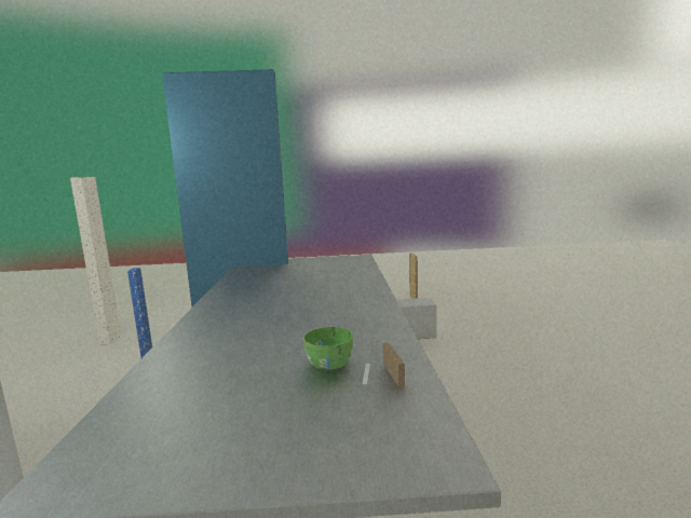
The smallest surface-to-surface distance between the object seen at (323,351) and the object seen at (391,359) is 7.2 cm.
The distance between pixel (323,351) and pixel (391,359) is 15.5 cm.
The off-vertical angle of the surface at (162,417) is 90°.
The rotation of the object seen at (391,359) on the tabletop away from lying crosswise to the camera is 79°.
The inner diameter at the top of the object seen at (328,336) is 11.6 cm.
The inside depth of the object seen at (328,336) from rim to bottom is 6.3 cm.
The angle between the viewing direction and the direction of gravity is 78°.
